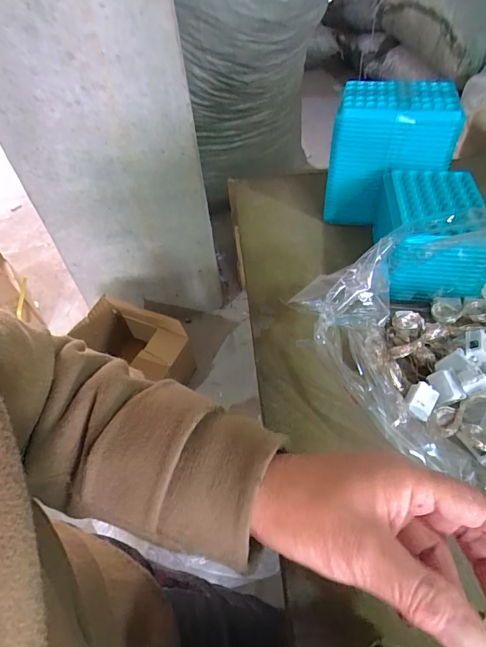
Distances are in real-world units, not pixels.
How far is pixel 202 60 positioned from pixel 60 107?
459 millimetres

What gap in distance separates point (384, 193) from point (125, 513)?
16.29 inches

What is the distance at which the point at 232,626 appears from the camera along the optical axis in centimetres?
38.1

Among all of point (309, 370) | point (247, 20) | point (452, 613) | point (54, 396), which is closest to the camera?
point (452, 613)

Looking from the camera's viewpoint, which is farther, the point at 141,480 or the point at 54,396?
the point at 54,396

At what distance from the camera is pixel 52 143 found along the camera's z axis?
86.1 cm

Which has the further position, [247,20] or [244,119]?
[244,119]

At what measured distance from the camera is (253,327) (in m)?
0.40

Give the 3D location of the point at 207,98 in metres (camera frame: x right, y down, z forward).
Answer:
(-0.107, -0.682, 1.167)

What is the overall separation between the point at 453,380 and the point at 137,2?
80.4 centimetres

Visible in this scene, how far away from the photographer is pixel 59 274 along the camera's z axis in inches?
63.37

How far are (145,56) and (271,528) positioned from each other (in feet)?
2.80

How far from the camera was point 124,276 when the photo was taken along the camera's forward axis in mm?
1169

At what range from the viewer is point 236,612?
0.39 meters

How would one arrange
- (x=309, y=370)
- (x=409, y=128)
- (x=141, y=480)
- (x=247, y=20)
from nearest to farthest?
(x=141, y=480), (x=309, y=370), (x=409, y=128), (x=247, y=20)

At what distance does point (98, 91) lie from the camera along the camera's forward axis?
2.568 ft

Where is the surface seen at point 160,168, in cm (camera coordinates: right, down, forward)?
(-20.1, -37.7, 93.8)

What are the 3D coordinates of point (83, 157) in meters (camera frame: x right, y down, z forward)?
(-0.369, -0.386, 0.894)

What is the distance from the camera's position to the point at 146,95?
2.596 feet

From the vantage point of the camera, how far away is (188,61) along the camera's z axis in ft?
3.50

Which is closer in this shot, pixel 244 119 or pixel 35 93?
pixel 35 93

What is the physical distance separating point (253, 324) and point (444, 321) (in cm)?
18.1

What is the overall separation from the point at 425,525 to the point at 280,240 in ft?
1.15
